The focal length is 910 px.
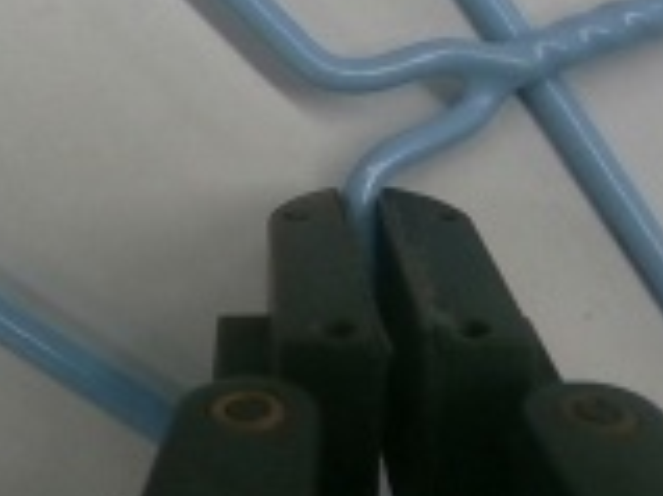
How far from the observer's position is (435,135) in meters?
0.11

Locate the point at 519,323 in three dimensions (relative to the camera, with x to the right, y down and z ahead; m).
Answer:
(0.015, 0.006, 0.075)

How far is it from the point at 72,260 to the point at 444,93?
0.05m

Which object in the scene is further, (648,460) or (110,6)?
(110,6)

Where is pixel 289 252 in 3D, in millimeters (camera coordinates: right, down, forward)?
(-4, 0, 84)

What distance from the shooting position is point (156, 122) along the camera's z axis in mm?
110

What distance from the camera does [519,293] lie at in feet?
0.37

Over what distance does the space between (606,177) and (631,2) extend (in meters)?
0.02

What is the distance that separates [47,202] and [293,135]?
31 millimetres

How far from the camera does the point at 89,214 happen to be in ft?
0.36

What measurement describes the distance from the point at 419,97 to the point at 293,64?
1.6 cm

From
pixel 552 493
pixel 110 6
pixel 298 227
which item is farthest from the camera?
pixel 110 6

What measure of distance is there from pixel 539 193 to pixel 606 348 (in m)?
0.02

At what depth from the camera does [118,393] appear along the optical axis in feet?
0.36

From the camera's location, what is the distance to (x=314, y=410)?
0.07 meters

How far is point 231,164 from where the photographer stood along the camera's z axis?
0.11 meters

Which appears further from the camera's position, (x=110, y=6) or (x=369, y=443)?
(x=110, y=6)

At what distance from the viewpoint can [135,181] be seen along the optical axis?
0.11 m

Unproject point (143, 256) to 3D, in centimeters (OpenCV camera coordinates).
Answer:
(-2.3, 0.1, 11.0)

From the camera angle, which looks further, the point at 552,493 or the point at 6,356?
the point at 6,356

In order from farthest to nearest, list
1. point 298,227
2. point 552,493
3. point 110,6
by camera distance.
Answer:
1. point 110,6
2. point 298,227
3. point 552,493

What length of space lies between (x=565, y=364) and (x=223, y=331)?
0.05m

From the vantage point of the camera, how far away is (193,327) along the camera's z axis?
0.363 ft
